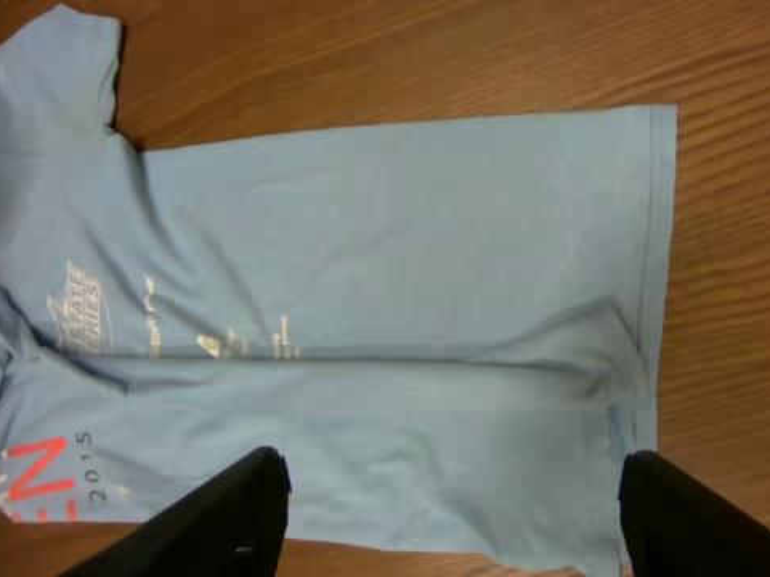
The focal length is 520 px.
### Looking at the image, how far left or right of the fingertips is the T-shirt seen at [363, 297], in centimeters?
Left 6.5 cm

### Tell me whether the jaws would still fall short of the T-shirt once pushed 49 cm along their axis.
No

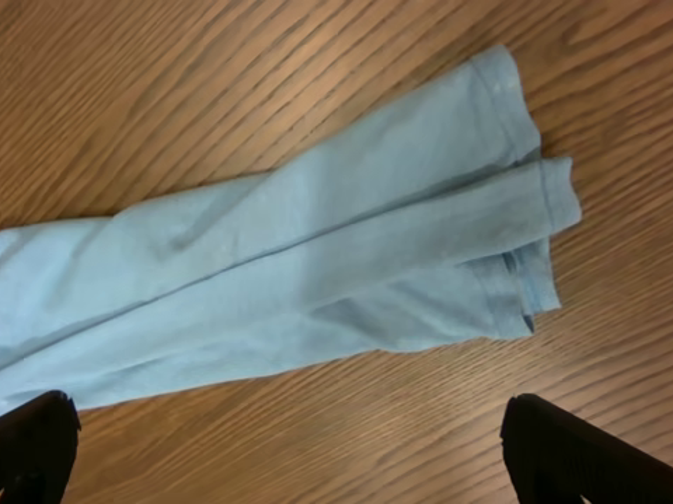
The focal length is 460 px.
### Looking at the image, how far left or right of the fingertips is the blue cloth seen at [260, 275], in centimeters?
Left 2.0 cm

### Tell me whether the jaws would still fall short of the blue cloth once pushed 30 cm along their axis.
No

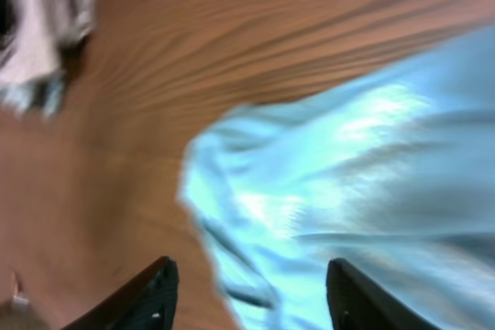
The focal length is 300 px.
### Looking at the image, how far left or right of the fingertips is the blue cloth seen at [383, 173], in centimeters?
Right 8.1 cm

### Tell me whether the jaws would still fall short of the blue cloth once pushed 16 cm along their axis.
No

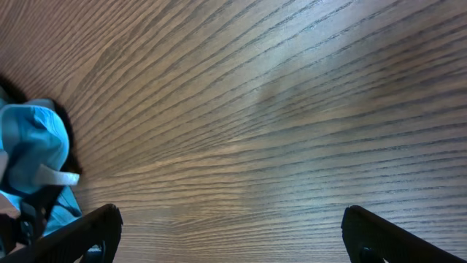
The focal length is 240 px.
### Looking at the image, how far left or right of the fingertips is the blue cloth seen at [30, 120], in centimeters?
Left 24.4 cm

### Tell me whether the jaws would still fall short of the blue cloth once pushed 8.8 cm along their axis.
Yes

